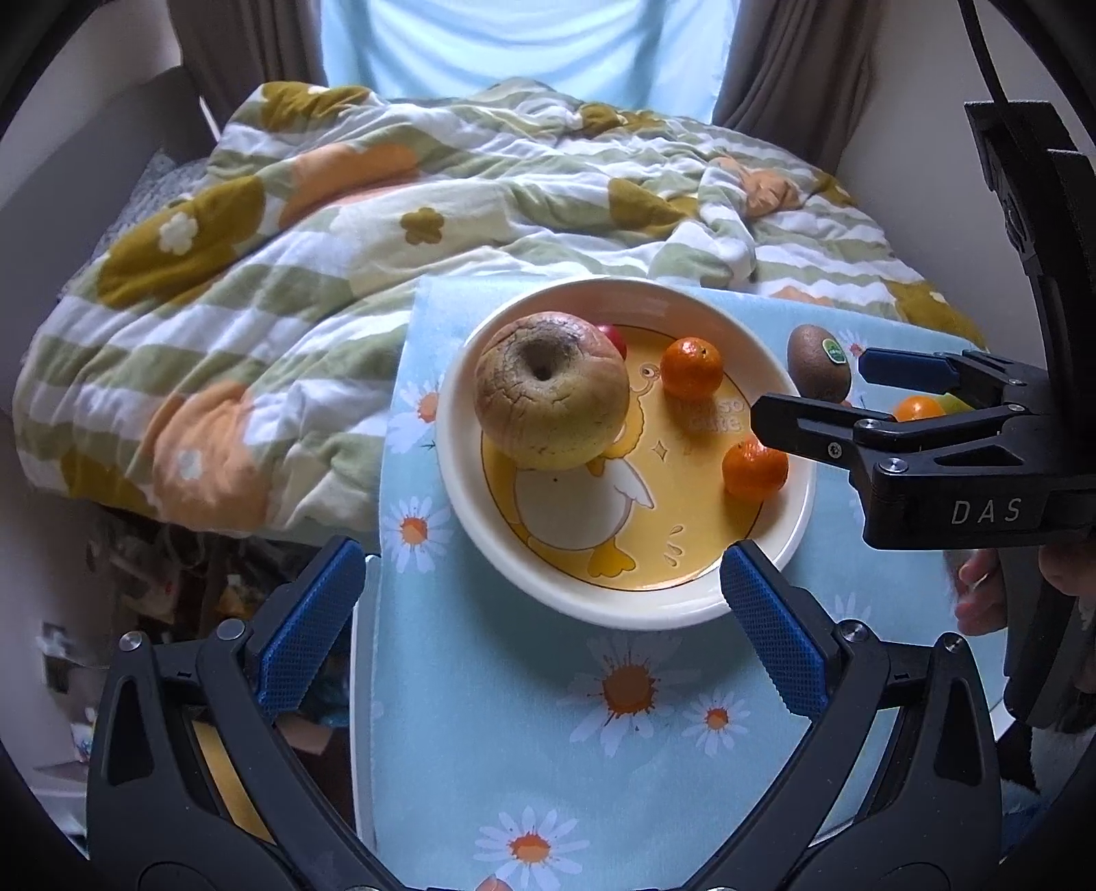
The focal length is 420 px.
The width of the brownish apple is 66 millimetres.
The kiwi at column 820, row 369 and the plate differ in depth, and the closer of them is the plate.
